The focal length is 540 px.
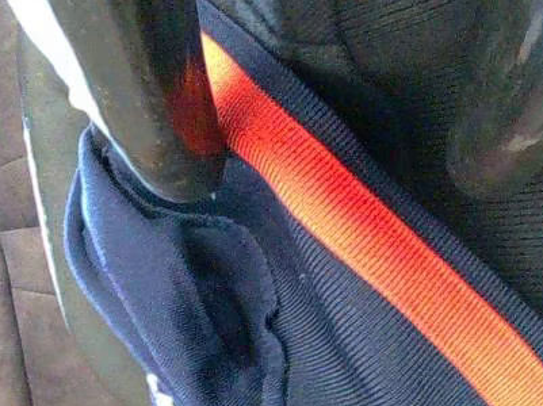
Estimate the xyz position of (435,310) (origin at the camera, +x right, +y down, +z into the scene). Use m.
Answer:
(0.030, 0.020, 0.098)

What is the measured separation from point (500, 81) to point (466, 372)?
58 millimetres

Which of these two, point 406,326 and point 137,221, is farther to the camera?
point 137,221

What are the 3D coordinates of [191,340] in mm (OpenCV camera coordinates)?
(-20, 34, 136)

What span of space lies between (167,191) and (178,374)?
0.238ft

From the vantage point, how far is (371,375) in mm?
104

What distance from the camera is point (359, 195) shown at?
3.78 inches

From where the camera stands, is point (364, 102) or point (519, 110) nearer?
point (519, 110)

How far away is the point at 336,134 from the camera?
0.10 m

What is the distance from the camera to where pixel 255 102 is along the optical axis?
0.10 meters

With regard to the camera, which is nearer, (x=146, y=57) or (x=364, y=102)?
(x=146, y=57)

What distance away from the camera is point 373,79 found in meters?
0.10

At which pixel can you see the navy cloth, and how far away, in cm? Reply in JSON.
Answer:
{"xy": [406, 336], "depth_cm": 10.1}

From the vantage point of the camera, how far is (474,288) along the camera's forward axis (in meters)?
0.10

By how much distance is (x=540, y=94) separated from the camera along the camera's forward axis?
66 mm

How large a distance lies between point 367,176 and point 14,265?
0.97 meters

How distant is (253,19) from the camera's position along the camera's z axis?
103 millimetres

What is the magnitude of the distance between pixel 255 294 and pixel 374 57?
0.06 meters
